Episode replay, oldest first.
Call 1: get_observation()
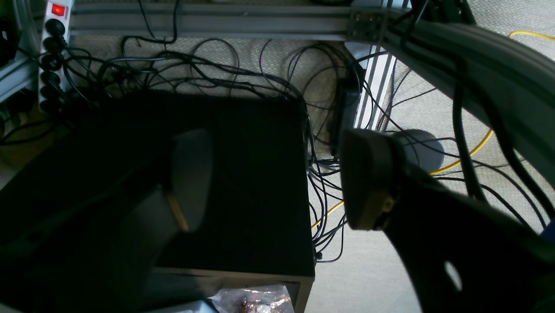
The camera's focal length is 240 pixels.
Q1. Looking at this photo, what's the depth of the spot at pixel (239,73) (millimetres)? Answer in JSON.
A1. {"answer_mm": 617}

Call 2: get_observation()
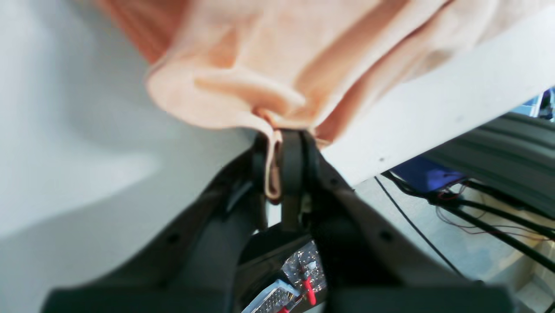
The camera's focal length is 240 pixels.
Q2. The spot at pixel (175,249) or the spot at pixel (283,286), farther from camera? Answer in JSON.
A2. {"answer": "spot at pixel (283,286)"}

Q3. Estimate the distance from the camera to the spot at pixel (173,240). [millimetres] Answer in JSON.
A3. {"answer_mm": 61}

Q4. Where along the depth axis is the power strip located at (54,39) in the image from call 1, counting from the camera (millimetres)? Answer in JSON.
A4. {"answer_mm": 495}

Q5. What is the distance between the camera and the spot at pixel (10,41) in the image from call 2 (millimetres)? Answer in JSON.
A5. {"answer_mm": 91}

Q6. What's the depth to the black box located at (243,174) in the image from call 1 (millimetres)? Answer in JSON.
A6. {"answer_mm": 380}

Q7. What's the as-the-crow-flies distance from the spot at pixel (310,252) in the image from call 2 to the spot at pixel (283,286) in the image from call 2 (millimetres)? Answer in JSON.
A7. {"answer_mm": 84}

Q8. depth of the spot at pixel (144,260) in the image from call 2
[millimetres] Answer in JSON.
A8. {"answer_mm": 55}

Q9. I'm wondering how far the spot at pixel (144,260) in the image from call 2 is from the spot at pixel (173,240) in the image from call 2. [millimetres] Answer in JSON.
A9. {"answer_mm": 8}

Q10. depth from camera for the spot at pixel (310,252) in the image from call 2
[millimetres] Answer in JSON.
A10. {"answer_mm": 457}

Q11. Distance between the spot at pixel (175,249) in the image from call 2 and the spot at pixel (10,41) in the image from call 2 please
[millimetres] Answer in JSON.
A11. {"answer_mm": 112}

